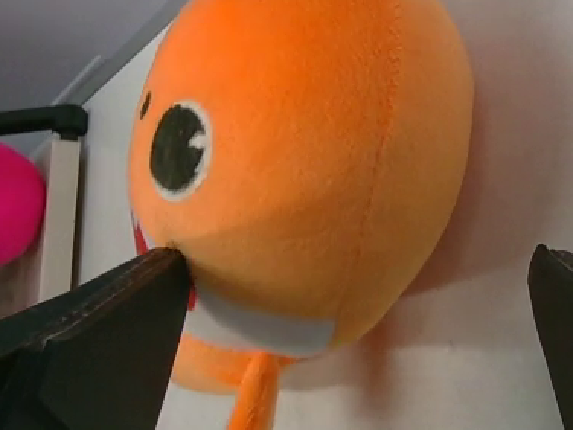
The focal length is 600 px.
distance from the point at (572,49) to the point at (531,98)? (in cm) No need to be exact. Digits only.
=> 2
Could you estimate how far the point at (572,49) is from the camera? (in cm) No need to be exact. Digits only.
=> 16
How far does the camera sit from the point at (386,185)? (in cm) No need to be exact. Digits only.
=> 13
Compute the norm of the vector from the point at (40,375) to the point at (386,185). (in cm) No need to be exact. Digits only.
=> 7
